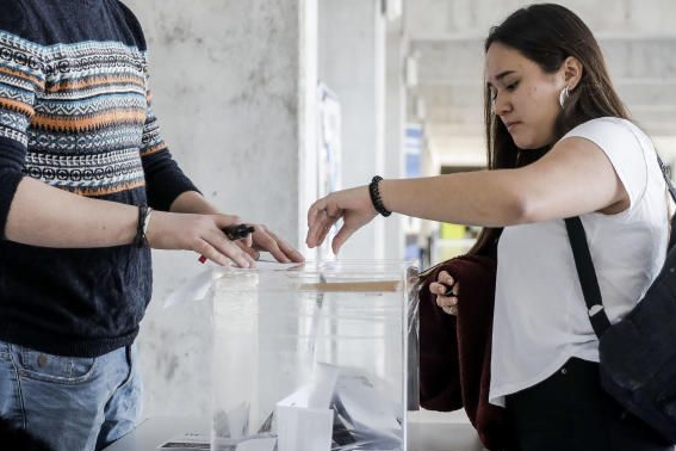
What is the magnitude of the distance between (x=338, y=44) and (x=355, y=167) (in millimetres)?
873

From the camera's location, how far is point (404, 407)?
1442 millimetres

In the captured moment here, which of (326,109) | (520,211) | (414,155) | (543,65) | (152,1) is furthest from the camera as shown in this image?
(414,155)

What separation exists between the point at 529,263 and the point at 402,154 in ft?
30.2

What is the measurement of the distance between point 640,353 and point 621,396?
7 cm

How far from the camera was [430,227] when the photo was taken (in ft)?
52.8

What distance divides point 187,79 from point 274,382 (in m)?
2.01

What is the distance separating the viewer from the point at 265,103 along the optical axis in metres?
3.44

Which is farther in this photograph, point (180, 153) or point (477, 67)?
point (477, 67)

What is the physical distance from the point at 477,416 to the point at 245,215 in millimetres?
1808

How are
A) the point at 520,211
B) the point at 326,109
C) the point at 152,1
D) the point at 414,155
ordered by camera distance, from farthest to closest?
the point at 414,155 → the point at 326,109 → the point at 152,1 → the point at 520,211

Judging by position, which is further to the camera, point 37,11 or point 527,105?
point 527,105

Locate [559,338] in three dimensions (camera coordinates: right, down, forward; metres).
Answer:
(0.36, 0.18, 1.66)

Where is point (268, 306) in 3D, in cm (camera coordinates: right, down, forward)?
(-11, 13, 165)

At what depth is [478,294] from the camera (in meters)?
1.87

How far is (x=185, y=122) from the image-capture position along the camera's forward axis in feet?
11.4

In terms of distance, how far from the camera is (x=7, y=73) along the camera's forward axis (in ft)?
4.77

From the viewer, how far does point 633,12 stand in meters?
9.16

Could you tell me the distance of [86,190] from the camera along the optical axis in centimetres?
163

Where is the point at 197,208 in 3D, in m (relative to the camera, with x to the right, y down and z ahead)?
(-0.26, -0.03, 1.90)

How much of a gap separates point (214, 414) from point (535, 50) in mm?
864

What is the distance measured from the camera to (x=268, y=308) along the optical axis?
1651mm
